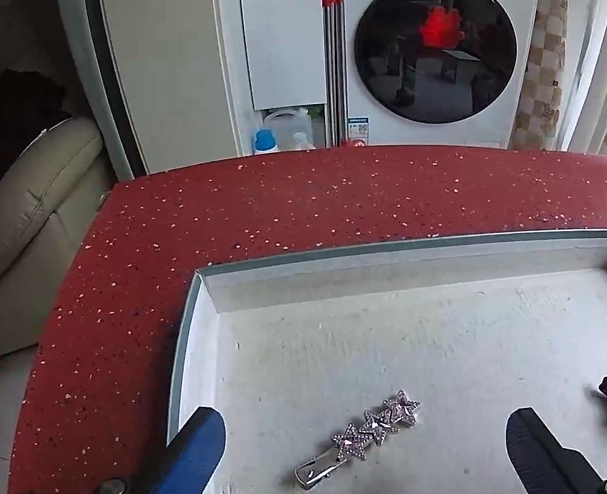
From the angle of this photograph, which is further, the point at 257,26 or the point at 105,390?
the point at 257,26

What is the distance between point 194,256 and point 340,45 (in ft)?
2.489

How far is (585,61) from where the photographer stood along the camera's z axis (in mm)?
993

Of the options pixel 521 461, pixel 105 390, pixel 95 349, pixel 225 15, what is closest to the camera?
pixel 521 461

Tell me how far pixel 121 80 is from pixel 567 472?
0.962m

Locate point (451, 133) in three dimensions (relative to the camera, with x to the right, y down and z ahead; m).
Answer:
(0.472, -0.391, 1.125)

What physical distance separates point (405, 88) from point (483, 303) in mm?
1010

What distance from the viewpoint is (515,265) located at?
19.7cm

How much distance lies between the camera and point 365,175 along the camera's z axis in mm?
306

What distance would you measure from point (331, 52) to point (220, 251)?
0.735 m

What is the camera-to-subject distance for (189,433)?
3.69 inches

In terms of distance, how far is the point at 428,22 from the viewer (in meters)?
0.884

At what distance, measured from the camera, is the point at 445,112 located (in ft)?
3.529

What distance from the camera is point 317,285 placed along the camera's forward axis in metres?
0.199

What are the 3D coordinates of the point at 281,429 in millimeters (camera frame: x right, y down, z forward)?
(-12, 82, 155)

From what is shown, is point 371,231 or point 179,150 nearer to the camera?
point 371,231

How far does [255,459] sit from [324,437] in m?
0.034

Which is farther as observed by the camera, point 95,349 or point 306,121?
point 306,121

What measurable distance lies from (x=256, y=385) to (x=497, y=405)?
0.118 m

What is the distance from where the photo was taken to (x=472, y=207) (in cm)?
26.0

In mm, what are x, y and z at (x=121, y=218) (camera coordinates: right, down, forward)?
(-167, -31, 311)

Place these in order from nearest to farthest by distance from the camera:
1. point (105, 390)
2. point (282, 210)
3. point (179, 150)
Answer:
1. point (105, 390)
2. point (282, 210)
3. point (179, 150)

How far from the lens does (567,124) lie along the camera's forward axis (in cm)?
109.7
